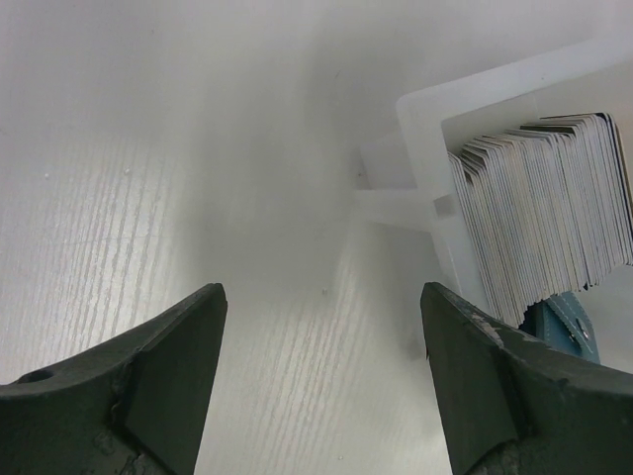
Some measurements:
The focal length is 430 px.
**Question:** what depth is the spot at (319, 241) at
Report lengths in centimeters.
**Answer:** 20.0 cm.

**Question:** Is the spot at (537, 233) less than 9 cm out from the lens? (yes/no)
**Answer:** No.

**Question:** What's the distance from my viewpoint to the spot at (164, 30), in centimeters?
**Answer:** 17.7 cm.

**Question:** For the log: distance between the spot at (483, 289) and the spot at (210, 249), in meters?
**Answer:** 0.115 m.

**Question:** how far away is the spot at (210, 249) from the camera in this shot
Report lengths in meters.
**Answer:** 0.190 m.

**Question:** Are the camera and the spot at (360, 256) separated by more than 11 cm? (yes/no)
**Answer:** Yes.

